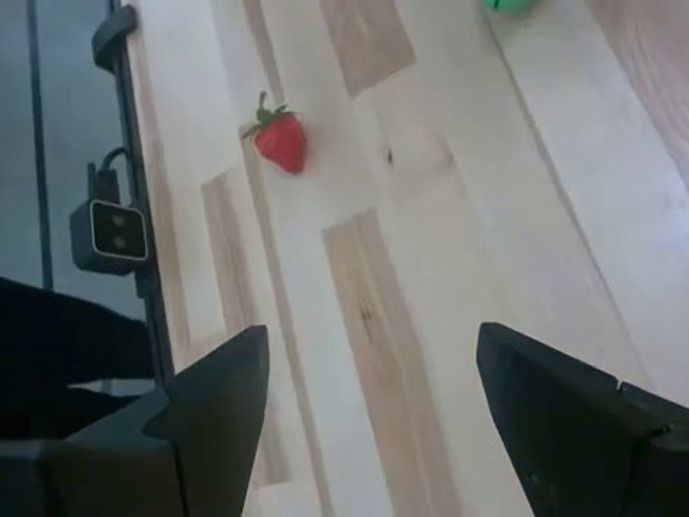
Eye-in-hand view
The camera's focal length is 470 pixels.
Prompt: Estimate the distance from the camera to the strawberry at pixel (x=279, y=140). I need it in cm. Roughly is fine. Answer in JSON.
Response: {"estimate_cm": 29}

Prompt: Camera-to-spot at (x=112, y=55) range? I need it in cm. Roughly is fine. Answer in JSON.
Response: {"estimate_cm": 43}

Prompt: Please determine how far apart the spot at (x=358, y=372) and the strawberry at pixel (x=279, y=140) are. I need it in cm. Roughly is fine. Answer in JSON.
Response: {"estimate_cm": 15}

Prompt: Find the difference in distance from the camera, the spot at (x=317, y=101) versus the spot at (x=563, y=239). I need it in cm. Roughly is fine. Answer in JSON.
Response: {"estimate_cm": 8}

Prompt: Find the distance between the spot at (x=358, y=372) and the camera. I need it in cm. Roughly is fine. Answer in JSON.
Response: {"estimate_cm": 27}

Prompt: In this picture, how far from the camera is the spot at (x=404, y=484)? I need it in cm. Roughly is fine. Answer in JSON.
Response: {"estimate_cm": 24}

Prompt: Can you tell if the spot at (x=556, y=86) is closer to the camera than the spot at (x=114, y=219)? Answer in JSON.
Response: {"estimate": true}

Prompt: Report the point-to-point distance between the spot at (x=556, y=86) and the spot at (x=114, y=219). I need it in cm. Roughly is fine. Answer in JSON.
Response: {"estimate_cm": 30}

